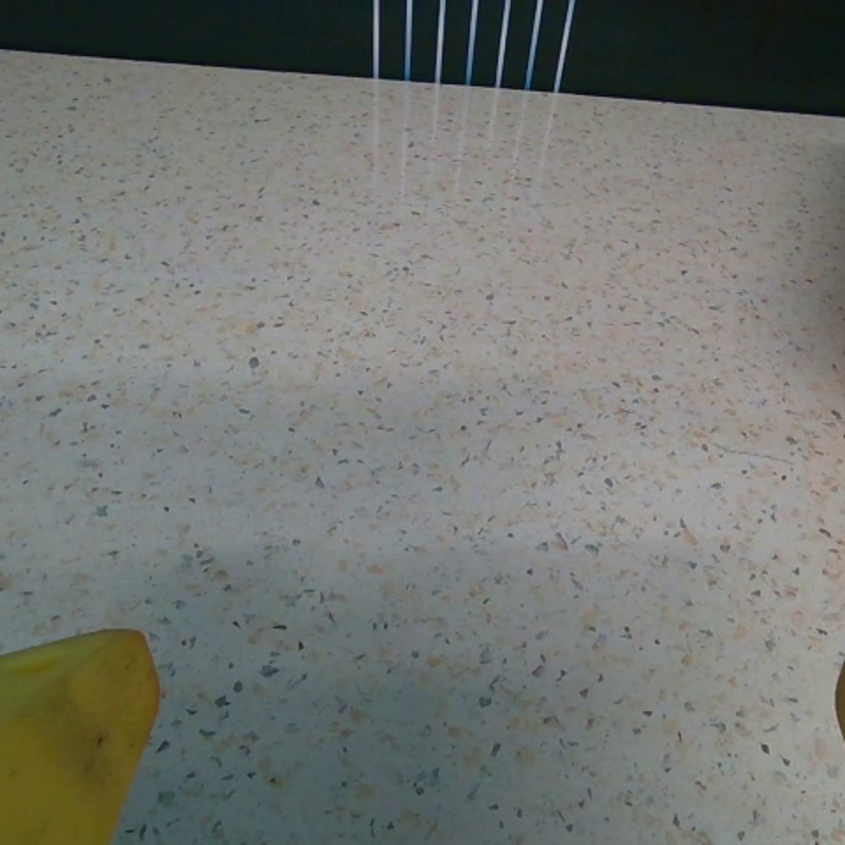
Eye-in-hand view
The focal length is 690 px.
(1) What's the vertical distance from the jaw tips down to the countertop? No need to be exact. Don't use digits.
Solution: eight centimetres
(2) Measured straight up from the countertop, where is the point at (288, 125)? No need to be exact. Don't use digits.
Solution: zero centimetres
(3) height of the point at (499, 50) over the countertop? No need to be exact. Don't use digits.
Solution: two centimetres
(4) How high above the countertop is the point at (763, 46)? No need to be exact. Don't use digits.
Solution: three centimetres
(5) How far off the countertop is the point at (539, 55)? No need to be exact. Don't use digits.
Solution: two centimetres
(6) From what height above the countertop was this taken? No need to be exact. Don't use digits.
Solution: seventeen centimetres
